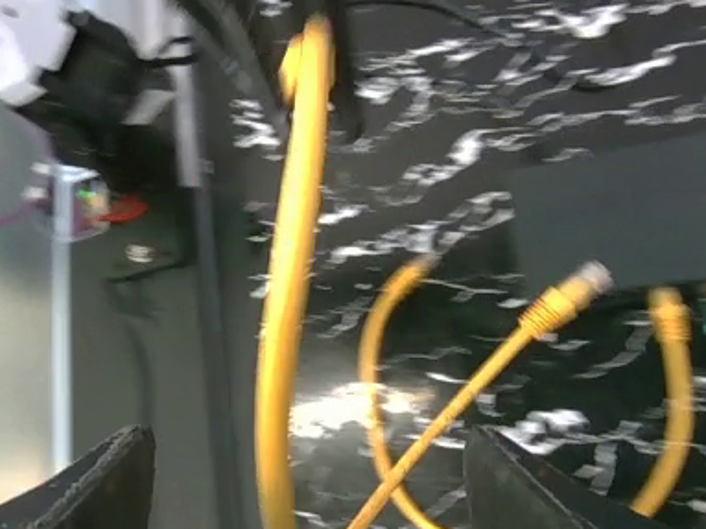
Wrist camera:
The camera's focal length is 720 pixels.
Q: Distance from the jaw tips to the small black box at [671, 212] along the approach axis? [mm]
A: 278 mm
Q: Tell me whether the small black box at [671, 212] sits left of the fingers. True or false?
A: false
